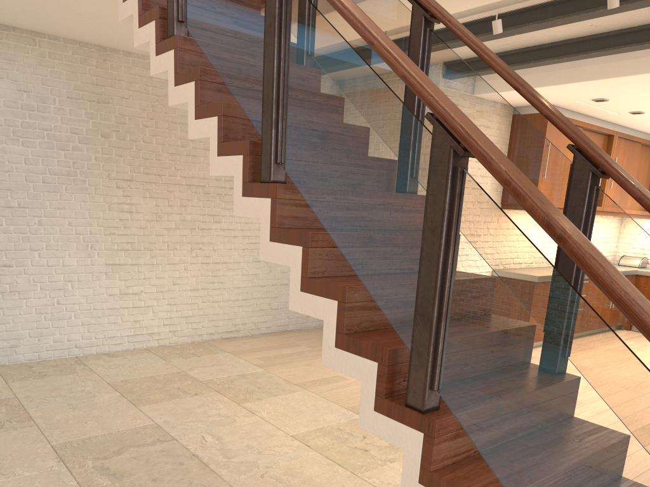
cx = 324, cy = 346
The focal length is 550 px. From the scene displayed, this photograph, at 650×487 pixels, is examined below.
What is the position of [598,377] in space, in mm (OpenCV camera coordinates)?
(728, 83, 1471)

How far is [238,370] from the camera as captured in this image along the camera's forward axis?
17.5 feet

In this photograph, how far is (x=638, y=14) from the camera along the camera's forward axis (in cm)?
395

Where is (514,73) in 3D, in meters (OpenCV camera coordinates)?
(0.86, -1.25, 2.52)

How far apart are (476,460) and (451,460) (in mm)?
115

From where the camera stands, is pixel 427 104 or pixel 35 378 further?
pixel 35 378

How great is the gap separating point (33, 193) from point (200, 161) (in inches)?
65.5

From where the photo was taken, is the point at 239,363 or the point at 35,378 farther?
the point at 239,363

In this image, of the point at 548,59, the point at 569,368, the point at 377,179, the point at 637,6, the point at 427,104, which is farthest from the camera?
the point at 548,59

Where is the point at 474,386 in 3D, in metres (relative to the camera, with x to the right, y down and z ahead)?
(0.48, 0.13, 1.79)

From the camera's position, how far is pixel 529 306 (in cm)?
160

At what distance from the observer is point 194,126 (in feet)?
9.65

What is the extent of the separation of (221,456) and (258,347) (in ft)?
9.09

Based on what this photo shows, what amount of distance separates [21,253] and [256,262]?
8.13 ft

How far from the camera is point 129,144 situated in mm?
5328

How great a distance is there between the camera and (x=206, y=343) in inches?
246

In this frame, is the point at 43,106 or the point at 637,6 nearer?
the point at 637,6

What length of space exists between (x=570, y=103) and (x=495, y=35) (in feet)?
7.62

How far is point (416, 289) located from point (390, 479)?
70.9 inches

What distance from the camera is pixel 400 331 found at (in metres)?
2.01

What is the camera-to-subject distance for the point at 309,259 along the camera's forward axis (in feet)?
7.58

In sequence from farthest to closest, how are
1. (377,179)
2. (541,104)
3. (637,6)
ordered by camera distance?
(637,6) > (541,104) > (377,179)

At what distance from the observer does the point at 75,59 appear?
488 centimetres
